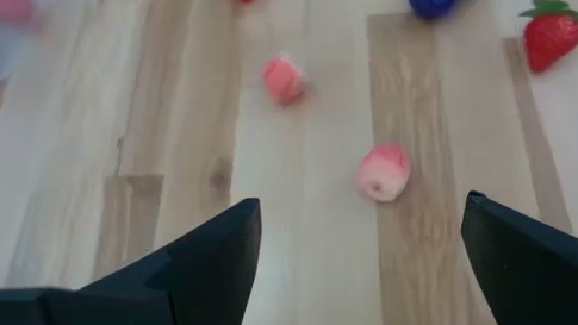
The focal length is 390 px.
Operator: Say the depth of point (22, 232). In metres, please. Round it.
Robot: 0.25 m
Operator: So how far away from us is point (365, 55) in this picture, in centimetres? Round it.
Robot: 26 cm
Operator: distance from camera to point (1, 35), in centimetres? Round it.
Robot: 28 cm
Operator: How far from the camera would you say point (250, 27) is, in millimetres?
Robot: 280 mm
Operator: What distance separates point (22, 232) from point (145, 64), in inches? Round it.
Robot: 5 in
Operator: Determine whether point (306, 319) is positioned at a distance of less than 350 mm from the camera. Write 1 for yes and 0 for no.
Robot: 1
